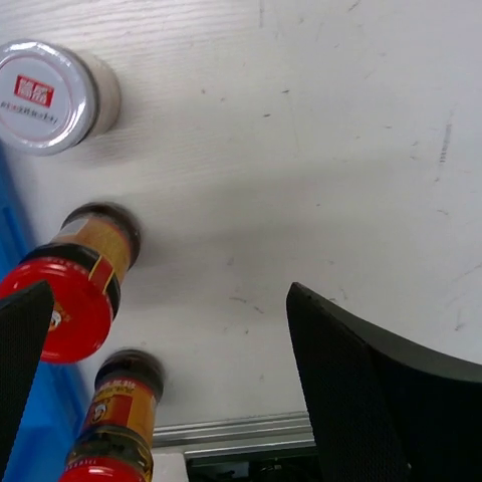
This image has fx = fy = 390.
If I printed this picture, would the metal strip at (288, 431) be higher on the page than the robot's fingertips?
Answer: No.
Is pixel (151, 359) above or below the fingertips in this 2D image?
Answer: Pixel (151, 359) appears below the fingertips in the 2D image.
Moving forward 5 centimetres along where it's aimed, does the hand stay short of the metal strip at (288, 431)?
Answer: No
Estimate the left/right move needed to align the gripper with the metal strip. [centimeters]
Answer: Looks like 11.7 centimetres right.
